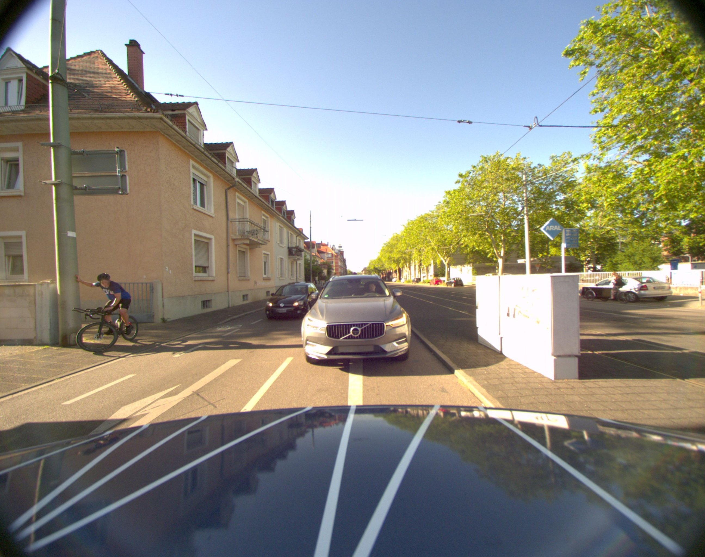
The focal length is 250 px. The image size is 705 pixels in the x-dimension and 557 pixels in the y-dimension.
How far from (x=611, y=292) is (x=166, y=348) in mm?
20439

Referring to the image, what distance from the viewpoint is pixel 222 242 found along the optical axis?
13.6 meters

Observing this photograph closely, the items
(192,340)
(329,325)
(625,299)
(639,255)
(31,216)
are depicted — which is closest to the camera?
(329,325)

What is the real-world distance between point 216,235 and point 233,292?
11.5 ft

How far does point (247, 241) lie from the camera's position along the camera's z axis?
14815mm

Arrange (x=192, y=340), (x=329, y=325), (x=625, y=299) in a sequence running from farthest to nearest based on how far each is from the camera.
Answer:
(x=625, y=299), (x=192, y=340), (x=329, y=325)

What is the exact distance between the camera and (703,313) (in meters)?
10.2

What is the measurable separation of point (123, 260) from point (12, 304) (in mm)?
3728

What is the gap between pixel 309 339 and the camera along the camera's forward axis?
4.02 meters

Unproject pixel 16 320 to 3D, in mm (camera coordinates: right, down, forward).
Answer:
(-7898, 920, 5797)

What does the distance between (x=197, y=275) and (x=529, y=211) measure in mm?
31405

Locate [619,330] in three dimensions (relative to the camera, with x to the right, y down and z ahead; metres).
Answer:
(7.04, 1.30, 6.57)

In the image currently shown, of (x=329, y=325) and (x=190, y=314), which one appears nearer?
(x=329, y=325)

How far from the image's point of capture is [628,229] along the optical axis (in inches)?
1516

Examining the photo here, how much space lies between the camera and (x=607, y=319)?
820 cm

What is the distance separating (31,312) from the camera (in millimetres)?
5763

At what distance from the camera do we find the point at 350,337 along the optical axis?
3.78 meters

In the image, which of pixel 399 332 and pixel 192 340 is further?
pixel 192 340

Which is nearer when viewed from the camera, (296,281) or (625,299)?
(625,299)

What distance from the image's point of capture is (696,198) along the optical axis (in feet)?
42.3

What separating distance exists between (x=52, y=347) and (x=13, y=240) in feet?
23.8

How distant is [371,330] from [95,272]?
11.3 metres

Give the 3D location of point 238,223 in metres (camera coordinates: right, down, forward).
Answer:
(-6.68, -3.36, 14.31)
